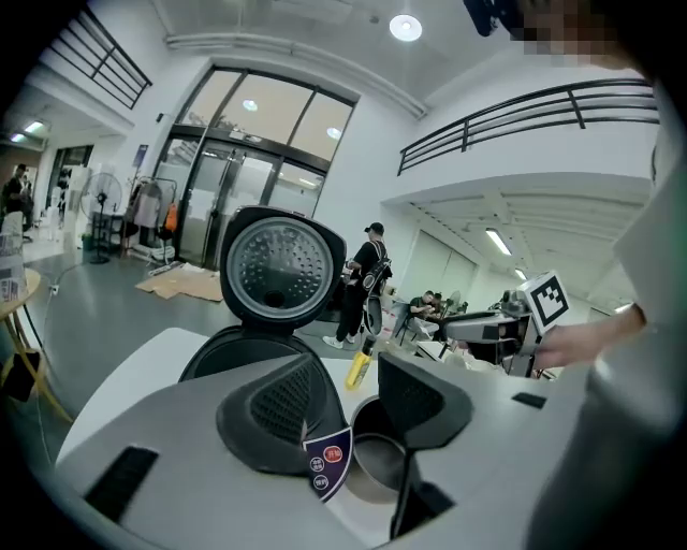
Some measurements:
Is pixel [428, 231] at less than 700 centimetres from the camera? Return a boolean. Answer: True
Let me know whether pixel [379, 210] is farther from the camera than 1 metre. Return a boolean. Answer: True
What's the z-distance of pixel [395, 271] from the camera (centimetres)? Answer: I'd estimate 363.9 centimetres.
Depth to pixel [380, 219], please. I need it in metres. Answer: Around 3.239 metres.
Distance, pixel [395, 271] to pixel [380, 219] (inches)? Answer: 48.0 inches
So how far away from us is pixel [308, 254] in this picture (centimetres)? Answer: Pixel [308, 254] sits about 34.6 centimetres away.
